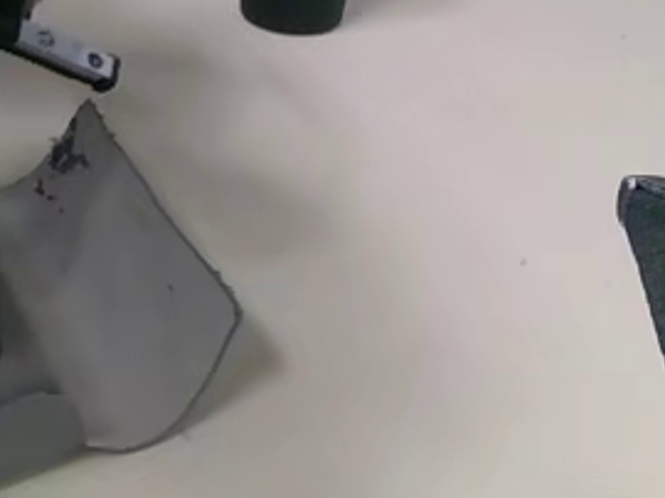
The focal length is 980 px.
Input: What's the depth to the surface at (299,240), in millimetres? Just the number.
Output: 373
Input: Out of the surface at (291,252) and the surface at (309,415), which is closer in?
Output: surface at (309,415)
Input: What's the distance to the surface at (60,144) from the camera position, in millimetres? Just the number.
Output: 374
